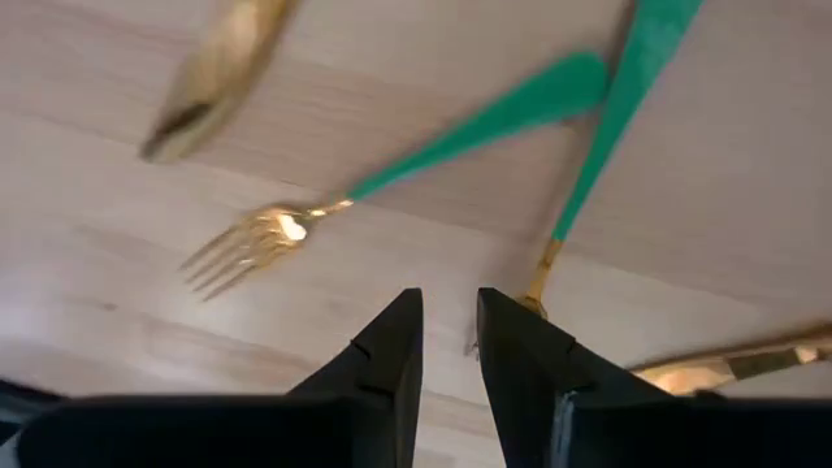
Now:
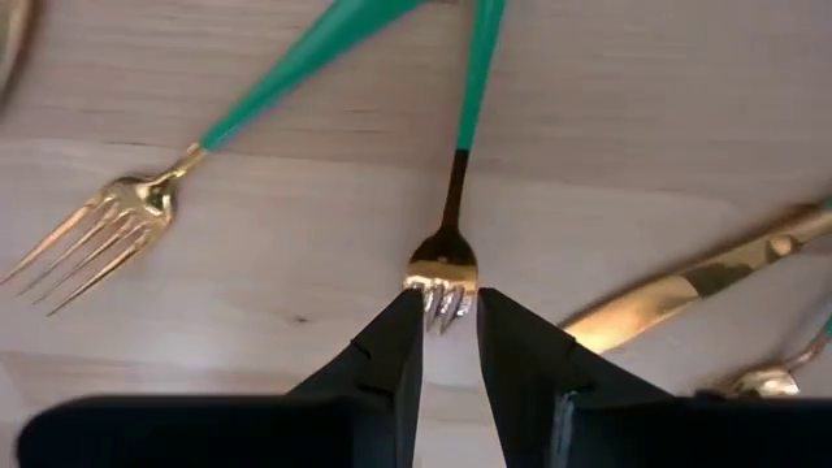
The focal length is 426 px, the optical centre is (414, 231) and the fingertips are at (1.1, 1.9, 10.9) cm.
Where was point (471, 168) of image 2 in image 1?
[563, 250]
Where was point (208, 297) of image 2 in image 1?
[316, 305]
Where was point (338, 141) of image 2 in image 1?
[454, 210]
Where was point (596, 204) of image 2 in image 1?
[657, 292]
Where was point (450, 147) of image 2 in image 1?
[547, 230]
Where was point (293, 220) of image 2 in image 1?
[401, 261]
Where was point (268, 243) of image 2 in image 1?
[376, 273]
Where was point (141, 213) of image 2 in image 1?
[278, 235]
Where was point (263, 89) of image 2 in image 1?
[407, 165]
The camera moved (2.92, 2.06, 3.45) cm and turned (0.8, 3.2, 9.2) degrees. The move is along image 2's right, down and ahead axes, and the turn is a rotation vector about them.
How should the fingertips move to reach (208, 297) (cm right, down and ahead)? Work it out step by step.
In image 1: (316, 305)
Lens distortion: small
With the camera's turn undone = (316, 305) rotated by (-0.8, -3.2, -9.2) degrees = (304, 329)
Disparity in x = 304 - 208 = 96 px
Pixels from centre = 304 - 414 = -110 px
Depth = (focal length × move right - pixels from centre × move ahead) / disparity = (426 × 2.92 - (-110) × 3.45) / 96 = (1243.92 - (-379.5)) / 96 = 1623.42 / 96 = 16.9 cm
Right of the camera = (x - centre x) × depth / focal length = (208 - 414) × 16.9 / 426 = -8.2 cm
Down from the camera = (y - centre y) × depth / focal length = (297 - 231) × 16.9 / 426 = 2.6 cm
From the fingertips = (right, down, depth) - fingertips = (-8.2, 2.6, 16.9) - (1.1, 1.9, 10.9) = (-9.3, 0.7, 6.0) cm
Would the fingertips close on that exact spot? no
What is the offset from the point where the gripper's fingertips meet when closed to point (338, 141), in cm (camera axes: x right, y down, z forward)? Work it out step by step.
In image 1: (454, 210)
Lens distortion: small
With the camera's turn undone = (454, 210) rotated by (-0.8, -3.2, -9.2) degrees = (427, 212)
Disparity in x = 427 - 338 = 89 px
Pixels from centre = 427 - 414 = 13 px
Depth = (focal length × move right - pixels from centre × move ahead) / disparity = (426 × 2.92 - 13 × 3.45) / 89 = (1243.92 - 44.85) / 89 = 1199.07 / 89 = 13.5 cm
Right of the camera = (x - centre x) × depth / focal length = (338 - 414) × 13.5 / 426 = -2.4 cm
Down from the camera = (y - centre y) × depth / focal length = (141 - 231) × 13.5 / 426 = -2.9 cm
From the fingertips = (right, down, depth) - fingertips = (-2.4, -2.9, 13.5) - (1.1, 1.9, 10.9) = (-3.5, -4.8, 2.6) cm
Would the fingertips close on that exact spot? no
